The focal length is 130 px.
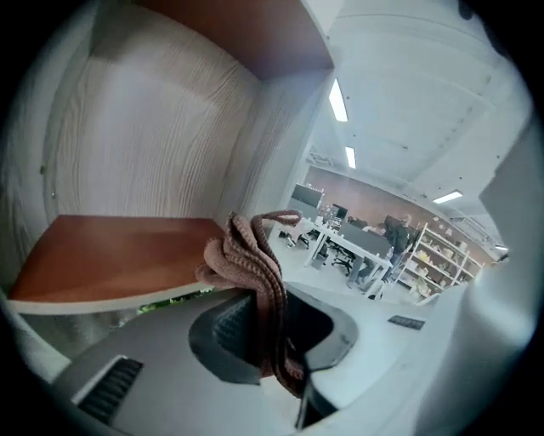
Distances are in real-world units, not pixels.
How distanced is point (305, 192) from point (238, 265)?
8.051 ft

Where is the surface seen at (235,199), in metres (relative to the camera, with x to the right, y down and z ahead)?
(-0.055, -0.026, 0.189)

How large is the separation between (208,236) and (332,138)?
371.2 cm

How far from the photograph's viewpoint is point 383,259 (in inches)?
61.15

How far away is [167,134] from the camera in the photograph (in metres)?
0.121

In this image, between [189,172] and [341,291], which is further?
[341,291]

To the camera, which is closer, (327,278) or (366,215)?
(327,278)

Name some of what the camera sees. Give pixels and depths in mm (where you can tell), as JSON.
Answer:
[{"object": "cloth", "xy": [247, 255], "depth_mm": 91}, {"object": "reddish-brown shelf board", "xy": [111, 255]}]

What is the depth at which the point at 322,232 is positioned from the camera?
6.922ft

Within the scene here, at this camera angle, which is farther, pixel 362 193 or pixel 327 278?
pixel 362 193

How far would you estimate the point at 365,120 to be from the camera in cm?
169.1

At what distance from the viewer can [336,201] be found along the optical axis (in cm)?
393.8

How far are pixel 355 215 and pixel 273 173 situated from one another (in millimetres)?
4259

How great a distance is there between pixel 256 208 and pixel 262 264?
0.090 metres

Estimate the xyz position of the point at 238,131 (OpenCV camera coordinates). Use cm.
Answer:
(-5.6, -14.5, 19.1)

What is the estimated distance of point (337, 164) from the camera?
3.862 m

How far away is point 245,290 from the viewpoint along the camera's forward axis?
0.086m

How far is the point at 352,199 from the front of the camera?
11.934 ft
